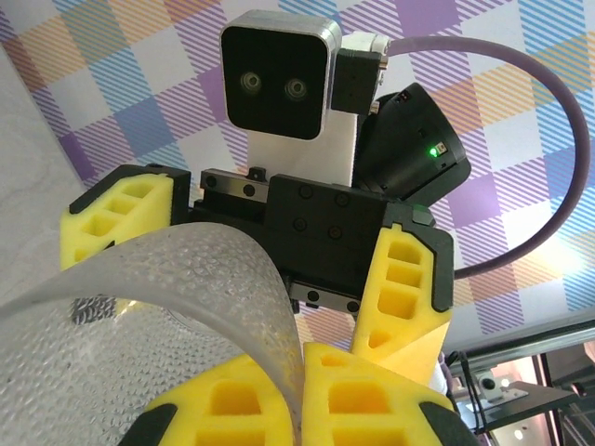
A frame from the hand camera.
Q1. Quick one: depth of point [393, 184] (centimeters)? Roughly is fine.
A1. 22cm

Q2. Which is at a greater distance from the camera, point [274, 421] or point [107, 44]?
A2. point [107, 44]

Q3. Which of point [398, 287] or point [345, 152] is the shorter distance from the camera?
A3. point [398, 287]

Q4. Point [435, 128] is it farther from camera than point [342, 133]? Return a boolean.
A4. true

